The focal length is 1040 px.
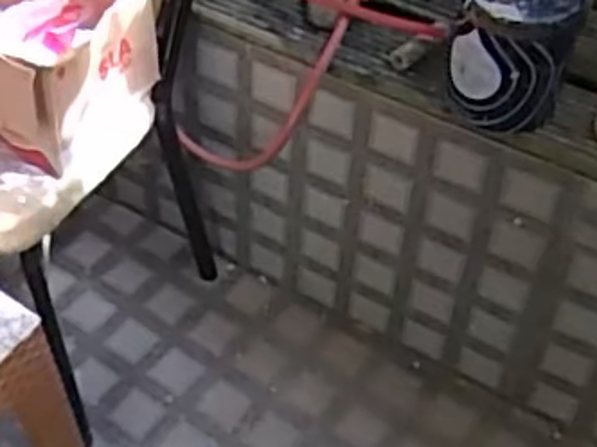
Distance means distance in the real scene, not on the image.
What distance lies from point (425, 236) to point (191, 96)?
418 millimetres

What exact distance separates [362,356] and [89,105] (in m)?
0.688

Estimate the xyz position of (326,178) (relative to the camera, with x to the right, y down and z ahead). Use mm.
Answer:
(41, -68, 1579)

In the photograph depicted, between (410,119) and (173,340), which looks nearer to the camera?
(410,119)

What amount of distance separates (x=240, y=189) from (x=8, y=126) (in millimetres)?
506

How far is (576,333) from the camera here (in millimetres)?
1492

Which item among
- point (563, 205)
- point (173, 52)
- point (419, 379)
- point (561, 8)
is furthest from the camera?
point (419, 379)

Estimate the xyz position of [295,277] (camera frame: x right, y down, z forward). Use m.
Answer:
(-0.005, 0.091, 1.780)

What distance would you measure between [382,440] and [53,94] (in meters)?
0.771

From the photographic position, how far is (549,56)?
1.231 metres

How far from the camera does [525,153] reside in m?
1.354

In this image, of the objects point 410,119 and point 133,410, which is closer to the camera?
point 410,119

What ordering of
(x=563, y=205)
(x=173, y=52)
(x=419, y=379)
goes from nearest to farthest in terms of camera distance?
1. (x=563, y=205)
2. (x=173, y=52)
3. (x=419, y=379)

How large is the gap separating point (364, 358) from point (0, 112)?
0.762 m

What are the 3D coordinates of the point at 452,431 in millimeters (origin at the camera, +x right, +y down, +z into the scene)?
(238, 325, 1666)

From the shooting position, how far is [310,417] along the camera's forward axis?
1.671 meters

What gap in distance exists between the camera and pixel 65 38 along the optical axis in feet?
4.496

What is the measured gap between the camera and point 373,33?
1.433 m

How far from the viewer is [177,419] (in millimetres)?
1660

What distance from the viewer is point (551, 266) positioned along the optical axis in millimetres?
1463

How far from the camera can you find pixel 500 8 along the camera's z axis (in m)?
1.219

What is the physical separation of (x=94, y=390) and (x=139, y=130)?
18.70 inches
